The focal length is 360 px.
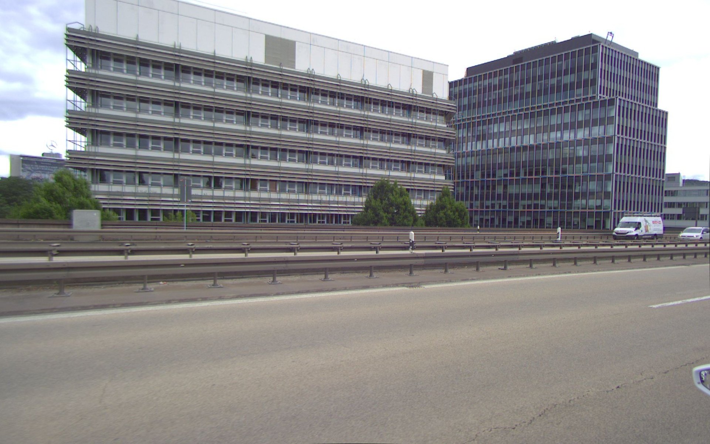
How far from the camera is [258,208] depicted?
48.2 meters

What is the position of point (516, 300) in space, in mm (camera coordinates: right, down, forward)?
(3174, 1461, 7290)

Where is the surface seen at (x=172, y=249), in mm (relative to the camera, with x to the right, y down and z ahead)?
(-4574, 593, 8987)

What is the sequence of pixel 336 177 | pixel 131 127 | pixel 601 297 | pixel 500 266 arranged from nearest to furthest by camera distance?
pixel 601 297 < pixel 500 266 < pixel 131 127 < pixel 336 177

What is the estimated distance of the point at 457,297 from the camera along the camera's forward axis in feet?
24.9

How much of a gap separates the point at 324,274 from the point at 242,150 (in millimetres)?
43515

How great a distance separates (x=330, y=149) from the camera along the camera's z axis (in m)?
52.3

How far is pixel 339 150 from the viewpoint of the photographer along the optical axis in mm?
52997

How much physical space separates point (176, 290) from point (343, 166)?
48.5m

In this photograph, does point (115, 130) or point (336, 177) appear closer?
point (115, 130)

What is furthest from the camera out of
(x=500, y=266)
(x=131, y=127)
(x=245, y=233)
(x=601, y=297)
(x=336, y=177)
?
(x=336, y=177)

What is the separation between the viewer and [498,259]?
521 inches

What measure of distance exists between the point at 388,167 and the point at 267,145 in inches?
756

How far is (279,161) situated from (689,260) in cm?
4410

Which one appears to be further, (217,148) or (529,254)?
(217,148)

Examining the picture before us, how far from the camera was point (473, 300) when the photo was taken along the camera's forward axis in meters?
7.35

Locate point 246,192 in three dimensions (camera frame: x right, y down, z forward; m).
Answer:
(-15.03, -4.19, 49.14)

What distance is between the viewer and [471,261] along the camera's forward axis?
12570 millimetres

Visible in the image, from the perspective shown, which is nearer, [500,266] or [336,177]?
[500,266]

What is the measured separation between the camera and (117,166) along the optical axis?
42.0 meters

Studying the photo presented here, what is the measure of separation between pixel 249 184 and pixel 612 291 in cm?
4623

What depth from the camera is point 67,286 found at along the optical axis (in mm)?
7289

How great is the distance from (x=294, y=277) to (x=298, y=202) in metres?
43.9
